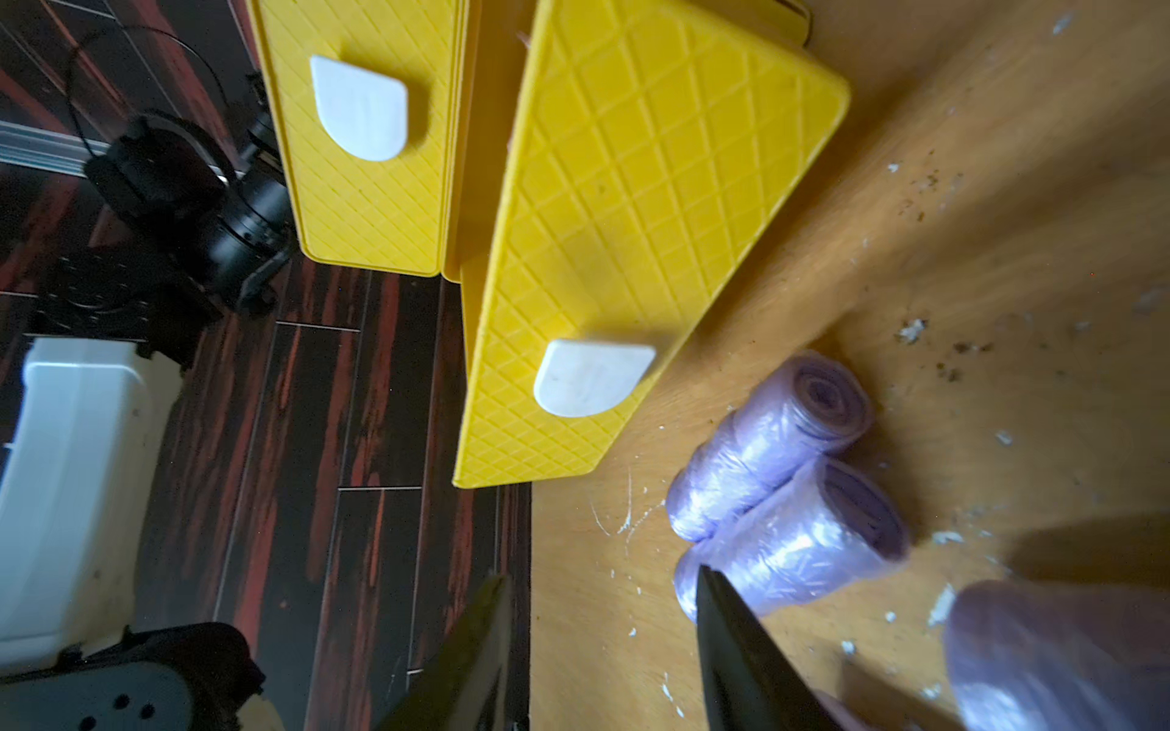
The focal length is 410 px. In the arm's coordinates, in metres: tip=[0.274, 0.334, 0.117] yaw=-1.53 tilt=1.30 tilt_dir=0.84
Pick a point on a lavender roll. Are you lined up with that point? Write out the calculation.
Lavender roll: at (797, 545)
Where the gripper would land if lowered vertically: (859, 572)
Gap right in the image ≈ -0.015 m
Gap up in the image ≈ 0.006 m
Image right, in the arm's axes = (cos(yaw), sin(yaw)) = (cos(-1.53), sin(-1.53)) = (0.041, -0.999)
Image up, in the arm's axes = (-sin(yaw), cos(yaw)) = (0.999, 0.041)
Move = gap right * image right + gap up * image up = -0.015 * (0.041, -0.999) + 0.006 * (0.999, 0.041) = (0.005, 0.015) m
Target = tip + move = (0.274, 0.334) + (0.005, 0.015) = (0.279, 0.349) m
Length of the move = sqrt(0.005^2 + 0.015^2) = 0.016 m
Lined up (within 0.02 m)? 0.016 < 0.02, so yes
